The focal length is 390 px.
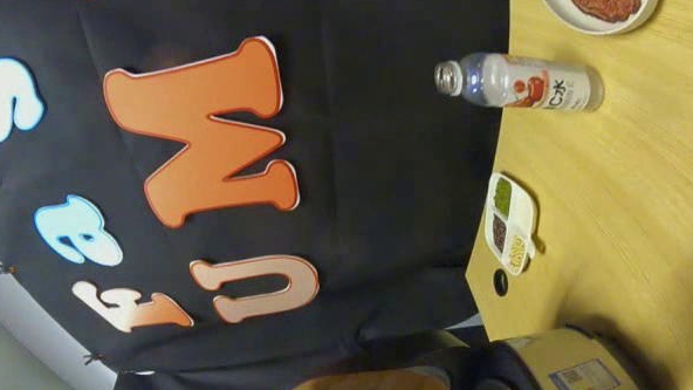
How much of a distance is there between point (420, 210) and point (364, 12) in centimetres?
46.7

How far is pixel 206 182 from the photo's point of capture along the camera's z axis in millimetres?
674

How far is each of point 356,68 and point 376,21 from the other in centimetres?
9.7

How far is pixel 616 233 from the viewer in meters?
0.351

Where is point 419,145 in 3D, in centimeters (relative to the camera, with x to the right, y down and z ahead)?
(13.7, -10.6, 69.2)

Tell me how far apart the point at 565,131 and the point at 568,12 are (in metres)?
0.184

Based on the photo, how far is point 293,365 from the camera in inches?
43.87

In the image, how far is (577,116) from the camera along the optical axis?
1.318 ft

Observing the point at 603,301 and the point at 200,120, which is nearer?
the point at 603,301

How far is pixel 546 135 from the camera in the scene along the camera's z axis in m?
0.492

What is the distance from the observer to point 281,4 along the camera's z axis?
1.636 feet

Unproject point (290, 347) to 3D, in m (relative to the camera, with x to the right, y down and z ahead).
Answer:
(-0.167, 0.531, 1.066)

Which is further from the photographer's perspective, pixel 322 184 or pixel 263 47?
pixel 322 184

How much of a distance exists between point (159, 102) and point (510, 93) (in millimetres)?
526

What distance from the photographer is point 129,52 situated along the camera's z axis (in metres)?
0.499

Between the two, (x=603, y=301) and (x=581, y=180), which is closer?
(x=603, y=301)

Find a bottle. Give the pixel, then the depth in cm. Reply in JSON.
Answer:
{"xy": [525, 83], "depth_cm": 32.9}

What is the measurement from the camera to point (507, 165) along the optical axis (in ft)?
2.135
